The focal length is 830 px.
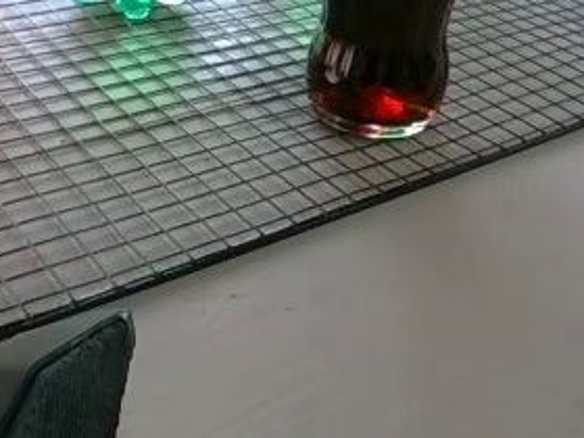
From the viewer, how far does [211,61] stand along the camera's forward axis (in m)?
0.369

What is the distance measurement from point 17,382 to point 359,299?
0.175 m

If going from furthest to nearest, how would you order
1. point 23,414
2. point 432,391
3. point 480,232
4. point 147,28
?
point 147,28 > point 480,232 > point 432,391 > point 23,414

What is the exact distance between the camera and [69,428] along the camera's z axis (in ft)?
0.264

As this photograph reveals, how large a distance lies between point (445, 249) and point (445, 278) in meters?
0.016

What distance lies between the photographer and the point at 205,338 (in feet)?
0.735

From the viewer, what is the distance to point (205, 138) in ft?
1.022

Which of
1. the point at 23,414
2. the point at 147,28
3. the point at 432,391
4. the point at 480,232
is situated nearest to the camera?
the point at 23,414

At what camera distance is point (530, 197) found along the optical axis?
0.299 meters

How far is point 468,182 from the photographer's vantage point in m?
0.305

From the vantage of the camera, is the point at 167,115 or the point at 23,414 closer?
the point at 23,414

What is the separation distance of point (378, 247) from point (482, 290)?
3.6cm

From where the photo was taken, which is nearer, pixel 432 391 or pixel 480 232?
pixel 432 391

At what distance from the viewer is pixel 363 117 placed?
31.6 cm

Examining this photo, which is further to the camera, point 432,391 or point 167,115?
point 167,115

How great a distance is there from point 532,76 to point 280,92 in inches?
4.79

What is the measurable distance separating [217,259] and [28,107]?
11.6cm

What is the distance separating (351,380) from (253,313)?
0.036 meters

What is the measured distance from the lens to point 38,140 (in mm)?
299

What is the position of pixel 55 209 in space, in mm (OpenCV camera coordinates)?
(-74, -3, 265)

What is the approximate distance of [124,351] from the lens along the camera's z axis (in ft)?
0.330

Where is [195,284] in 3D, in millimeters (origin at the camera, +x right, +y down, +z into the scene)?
(-28, 20, 243)

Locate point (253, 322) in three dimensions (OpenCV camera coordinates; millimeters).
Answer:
(-10, 29, 231)
